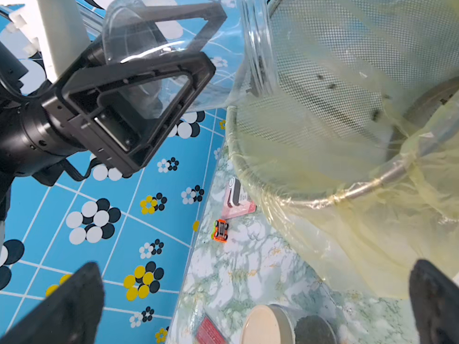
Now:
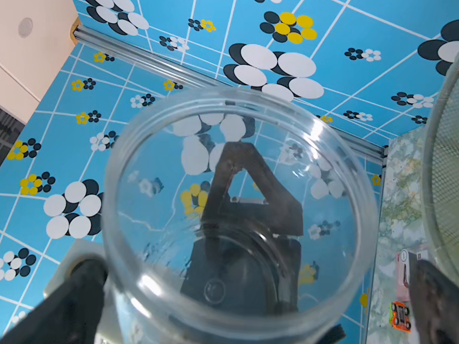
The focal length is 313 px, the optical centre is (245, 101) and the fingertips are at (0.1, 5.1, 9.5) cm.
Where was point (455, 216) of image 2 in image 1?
[252, 115]
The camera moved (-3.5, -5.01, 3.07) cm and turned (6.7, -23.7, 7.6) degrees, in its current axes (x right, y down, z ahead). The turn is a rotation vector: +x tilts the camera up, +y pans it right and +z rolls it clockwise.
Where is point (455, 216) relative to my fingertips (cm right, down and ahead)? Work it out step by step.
Match in image 1: (252, 115)
Lens distortion: small, but non-square pixels can throw off triangulation
Depth ≈ 26.8 cm
Right of the camera ≈ 18.0 cm
Down from the camera ≈ 9.2 cm
Offset = (right, down, depth) - fingertips = (18.0, 9.2, 26.8) - (0.1, 5.1, 9.5) = (17.9, 4.1, 17.3) cm
Between the fingers? no
